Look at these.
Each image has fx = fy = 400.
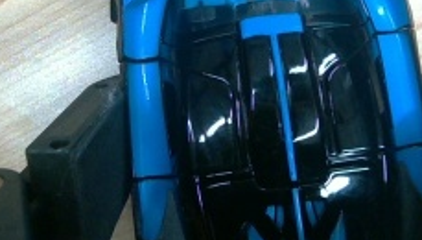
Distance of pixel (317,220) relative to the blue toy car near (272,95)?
2.4 centimeters
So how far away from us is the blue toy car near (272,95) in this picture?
7.2 centimeters
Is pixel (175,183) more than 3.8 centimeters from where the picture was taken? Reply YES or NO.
YES
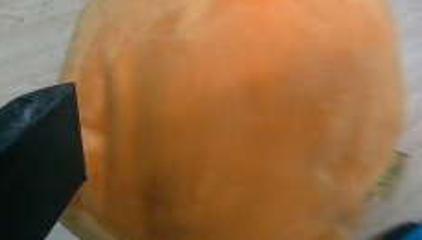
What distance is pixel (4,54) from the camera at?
25.0 centimeters
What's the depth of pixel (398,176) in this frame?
18.8 centimeters
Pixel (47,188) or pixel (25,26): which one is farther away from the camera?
pixel (25,26)
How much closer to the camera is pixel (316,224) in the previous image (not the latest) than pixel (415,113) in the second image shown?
12.9 centimeters
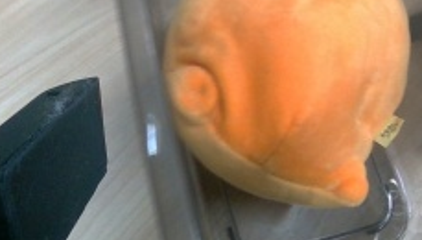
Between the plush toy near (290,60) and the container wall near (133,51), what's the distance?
14.8 centimeters
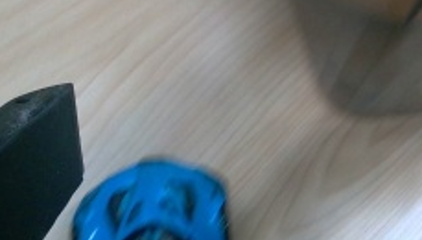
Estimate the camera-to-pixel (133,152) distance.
20.9 centimeters
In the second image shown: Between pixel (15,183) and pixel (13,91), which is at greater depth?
pixel (13,91)
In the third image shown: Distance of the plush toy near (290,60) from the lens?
16.1 centimeters
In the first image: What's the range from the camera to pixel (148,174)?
7.9 centimeters
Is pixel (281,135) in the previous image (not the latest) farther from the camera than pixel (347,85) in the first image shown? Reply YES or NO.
YES
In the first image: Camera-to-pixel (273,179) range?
7.2 centimeters
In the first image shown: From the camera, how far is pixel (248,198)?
7.3 centimeters
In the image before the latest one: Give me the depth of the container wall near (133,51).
27.9 centimeters
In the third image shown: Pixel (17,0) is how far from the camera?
29.0 centimeters
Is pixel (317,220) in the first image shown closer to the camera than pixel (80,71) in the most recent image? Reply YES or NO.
YES
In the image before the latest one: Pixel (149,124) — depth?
26.2 centimeters
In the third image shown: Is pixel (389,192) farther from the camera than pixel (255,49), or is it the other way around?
pixel (389,192)
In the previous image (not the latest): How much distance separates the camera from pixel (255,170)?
17.9 centimeters
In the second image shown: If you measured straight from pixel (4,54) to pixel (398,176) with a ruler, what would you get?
23.4 centimeters
